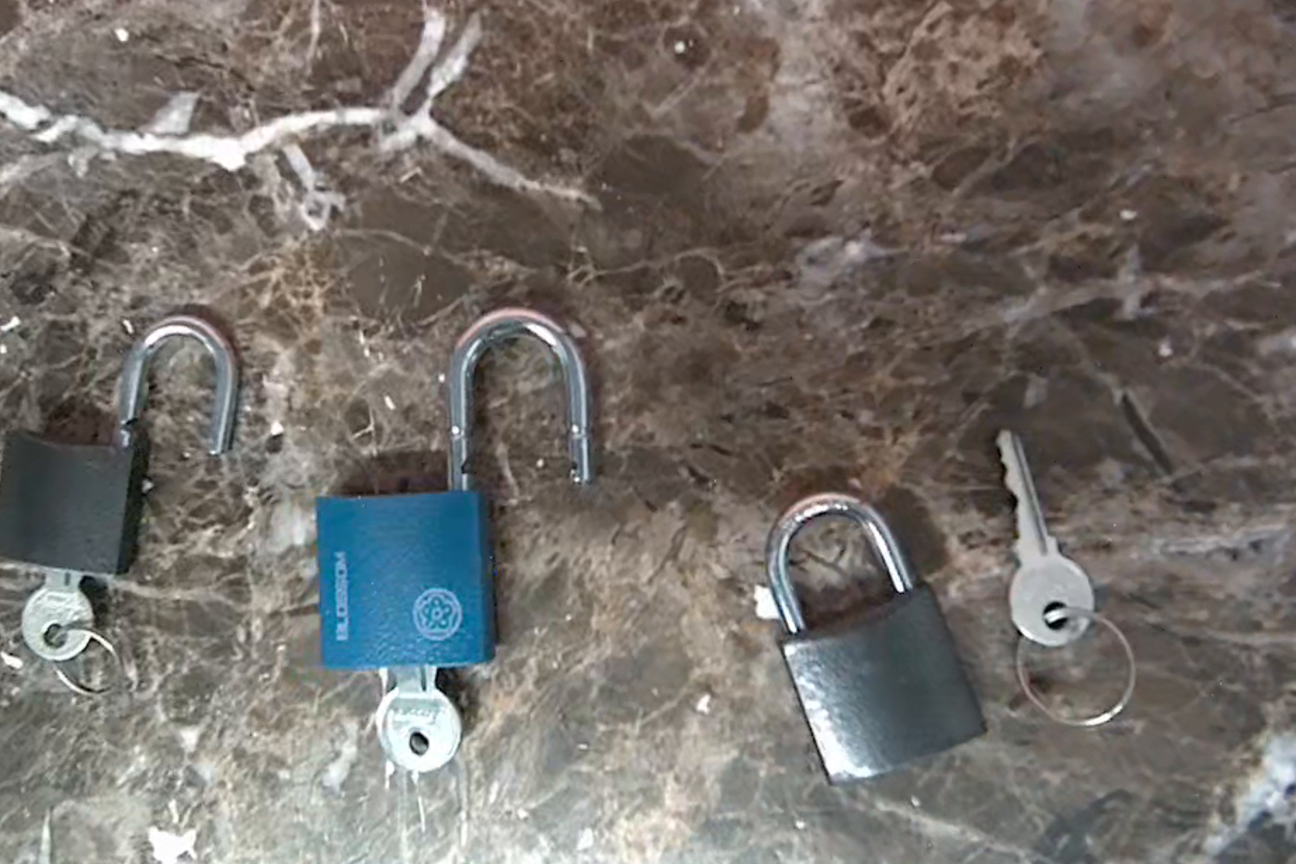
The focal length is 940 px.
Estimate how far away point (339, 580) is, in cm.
20.1
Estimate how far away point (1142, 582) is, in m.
0.185
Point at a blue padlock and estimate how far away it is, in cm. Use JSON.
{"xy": [407, 613], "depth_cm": 19.7}
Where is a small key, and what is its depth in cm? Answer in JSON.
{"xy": [1053, 594], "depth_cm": 18.5}
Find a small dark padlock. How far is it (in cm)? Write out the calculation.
Position in the image: (885, 694)
Edge pixels: (783, 657), (935, 602)
Apparent size = √((935 − 783)² + (657 − 602)²) = 162 px
Physical size ≈ 3.0 cm
Distance = focal length × physical size / apparent size = 940 × 3.0 / 162 = 17.4 cm
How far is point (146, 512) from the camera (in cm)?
22.5
